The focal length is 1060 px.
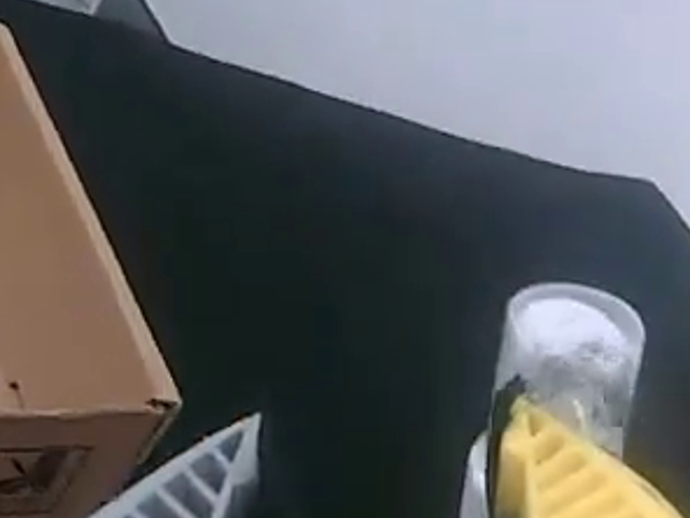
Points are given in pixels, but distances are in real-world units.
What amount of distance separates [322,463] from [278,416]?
2.2 centimetres

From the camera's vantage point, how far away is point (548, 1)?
847 mm

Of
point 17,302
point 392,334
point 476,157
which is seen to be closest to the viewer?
point 17,302

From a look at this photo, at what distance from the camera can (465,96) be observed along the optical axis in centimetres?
91.8

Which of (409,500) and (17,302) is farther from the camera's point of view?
(409,500)

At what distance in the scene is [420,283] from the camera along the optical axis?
1.632ft

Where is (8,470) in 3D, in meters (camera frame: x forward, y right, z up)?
(0.231, -0.072, -0.045)

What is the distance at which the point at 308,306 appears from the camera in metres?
0.431

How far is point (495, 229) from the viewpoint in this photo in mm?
590

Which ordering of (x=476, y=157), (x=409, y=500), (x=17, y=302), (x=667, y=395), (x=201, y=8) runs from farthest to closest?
(x=201, y=8), (x=476, y=157), (x=667, y=395), (x=409, y=500), (x=17, y=302)

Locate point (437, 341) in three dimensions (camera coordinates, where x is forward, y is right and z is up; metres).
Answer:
(0.464, 0.041, -0.036)

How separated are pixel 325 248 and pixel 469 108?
0.471 metres

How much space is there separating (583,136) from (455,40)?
164 millimetres

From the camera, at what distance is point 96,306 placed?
272 millimetres

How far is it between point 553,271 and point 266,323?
0.751ft

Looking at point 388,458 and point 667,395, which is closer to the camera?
point 388,458

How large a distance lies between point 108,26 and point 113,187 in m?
0.135

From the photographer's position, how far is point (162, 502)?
11.0 centimetres

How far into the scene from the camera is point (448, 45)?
931 mm

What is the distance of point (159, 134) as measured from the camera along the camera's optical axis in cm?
47.6

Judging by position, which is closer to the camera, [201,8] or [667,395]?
[667,395]

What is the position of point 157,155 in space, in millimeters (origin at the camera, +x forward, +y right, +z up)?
(460, -81, 45)

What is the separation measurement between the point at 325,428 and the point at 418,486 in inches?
1.55
